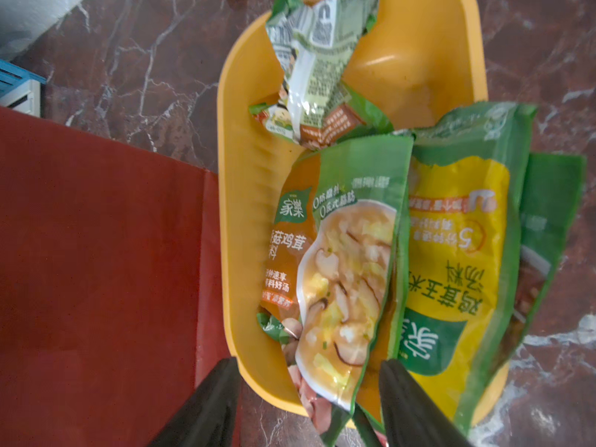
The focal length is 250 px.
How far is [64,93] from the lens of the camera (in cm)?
42.0

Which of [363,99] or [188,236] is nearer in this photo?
[363,99]

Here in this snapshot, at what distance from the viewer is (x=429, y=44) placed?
6.45 inches

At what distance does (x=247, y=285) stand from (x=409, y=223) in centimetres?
12.7

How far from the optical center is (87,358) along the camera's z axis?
11.7cm

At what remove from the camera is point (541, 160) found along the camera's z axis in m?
0.090

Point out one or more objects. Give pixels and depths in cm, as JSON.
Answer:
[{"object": "yellow tub", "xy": [243, 232], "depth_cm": 19.8}]

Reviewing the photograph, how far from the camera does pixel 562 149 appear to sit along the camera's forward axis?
6.00 inches

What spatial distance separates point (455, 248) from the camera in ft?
0.381

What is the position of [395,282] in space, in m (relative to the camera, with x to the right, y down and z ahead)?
(0.047, 0.027, 0.120)

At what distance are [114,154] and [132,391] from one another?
119mm

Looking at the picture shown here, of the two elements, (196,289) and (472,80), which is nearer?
(472,80)

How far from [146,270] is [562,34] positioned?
292mm

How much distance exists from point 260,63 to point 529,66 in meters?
0.186

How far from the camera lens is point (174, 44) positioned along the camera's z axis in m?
0.311

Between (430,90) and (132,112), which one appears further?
(132,112)

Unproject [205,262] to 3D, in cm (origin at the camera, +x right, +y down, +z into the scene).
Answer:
(-7.4, 3.0, 20.5)

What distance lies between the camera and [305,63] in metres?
0.142
